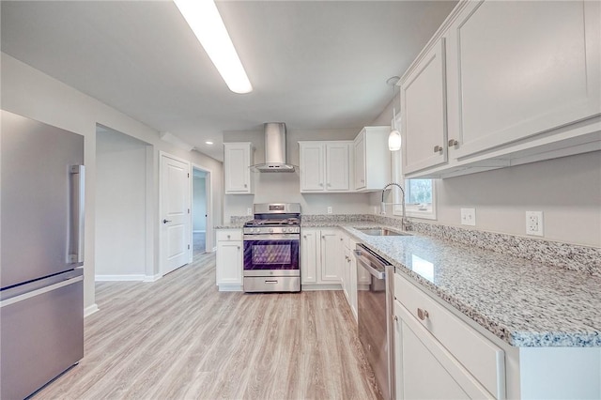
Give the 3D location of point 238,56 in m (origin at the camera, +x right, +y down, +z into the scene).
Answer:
(-0.52, -1.20, 2.01)

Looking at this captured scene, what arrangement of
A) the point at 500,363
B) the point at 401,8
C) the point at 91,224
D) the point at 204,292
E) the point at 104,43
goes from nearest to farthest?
the point at 500,363, the point at 401,8, the point at 104,43, the point at 91,224, the point at 204,292

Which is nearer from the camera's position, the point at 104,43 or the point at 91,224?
the point at 104,43

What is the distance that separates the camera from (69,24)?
5.43 ft

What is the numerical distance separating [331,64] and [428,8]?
81 centimetres

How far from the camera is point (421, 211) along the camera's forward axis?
2246 millimetres

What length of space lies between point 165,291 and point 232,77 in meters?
2.97

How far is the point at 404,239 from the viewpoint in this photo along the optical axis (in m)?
1.76

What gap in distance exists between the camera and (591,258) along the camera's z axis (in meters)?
0.87

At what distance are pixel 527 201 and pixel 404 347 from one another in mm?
913

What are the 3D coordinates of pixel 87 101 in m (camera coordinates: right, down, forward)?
(-2.39, -1.10, 2.69)

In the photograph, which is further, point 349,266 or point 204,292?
point 204,292

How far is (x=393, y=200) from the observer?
290 centimetres

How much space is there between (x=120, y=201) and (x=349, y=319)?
3.85 m

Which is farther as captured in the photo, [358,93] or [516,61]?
[358,93]

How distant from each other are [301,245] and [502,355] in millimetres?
2760

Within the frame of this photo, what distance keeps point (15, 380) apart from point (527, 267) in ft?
9.06

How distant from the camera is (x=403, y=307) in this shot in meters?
1.10

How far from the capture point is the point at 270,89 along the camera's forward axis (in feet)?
8.50

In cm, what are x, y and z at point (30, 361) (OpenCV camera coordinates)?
(-167, 100, 148)

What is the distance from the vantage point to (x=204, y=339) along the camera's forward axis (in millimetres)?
2148

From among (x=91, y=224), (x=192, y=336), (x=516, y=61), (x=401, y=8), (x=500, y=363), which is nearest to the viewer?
(x=500, y=363)

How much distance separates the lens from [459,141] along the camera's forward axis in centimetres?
117
